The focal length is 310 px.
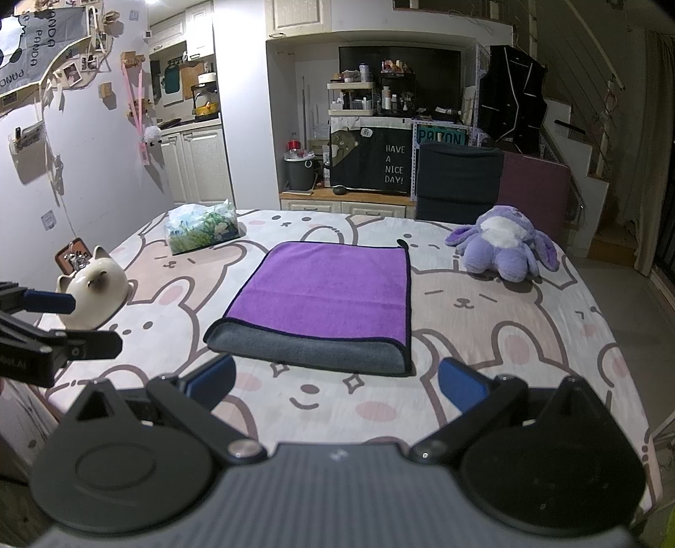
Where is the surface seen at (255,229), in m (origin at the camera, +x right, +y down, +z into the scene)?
(-0.210, -0.142, 0.766)

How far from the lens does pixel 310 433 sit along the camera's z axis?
13.12 inches

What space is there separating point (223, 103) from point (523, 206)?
90.63 inches

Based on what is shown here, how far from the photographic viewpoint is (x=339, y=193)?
2351 millimetres

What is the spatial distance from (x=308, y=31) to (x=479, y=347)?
2.17m

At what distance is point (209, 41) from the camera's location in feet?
5.64

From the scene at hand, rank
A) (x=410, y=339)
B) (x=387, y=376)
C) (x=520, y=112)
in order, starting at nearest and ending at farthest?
1. (x=387, y=376)
2. (x=410, y=339)
3. (x=520, y=112)

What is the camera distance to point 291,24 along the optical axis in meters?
1.56

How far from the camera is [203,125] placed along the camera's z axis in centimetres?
218.2

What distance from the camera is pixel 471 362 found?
40.6 centimetres

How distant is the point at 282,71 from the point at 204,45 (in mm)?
689

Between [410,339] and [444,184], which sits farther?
[444,184]

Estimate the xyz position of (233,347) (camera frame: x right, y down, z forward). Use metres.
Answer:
(-0.152, 0.089, 0.429)

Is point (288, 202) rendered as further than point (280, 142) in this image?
Yes

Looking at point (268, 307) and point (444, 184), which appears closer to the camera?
point (268, 307)

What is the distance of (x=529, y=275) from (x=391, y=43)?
2.24 metres

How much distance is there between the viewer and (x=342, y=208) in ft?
7.74

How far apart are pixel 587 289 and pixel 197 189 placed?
2.91 metres

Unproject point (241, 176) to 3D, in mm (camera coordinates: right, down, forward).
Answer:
(-799, -894, 2394)

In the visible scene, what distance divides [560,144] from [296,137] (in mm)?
2111

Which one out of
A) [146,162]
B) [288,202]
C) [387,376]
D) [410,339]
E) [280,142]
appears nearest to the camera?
[387,376]

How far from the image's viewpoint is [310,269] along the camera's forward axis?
0.60 m

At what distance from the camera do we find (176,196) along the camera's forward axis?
105.16 inches
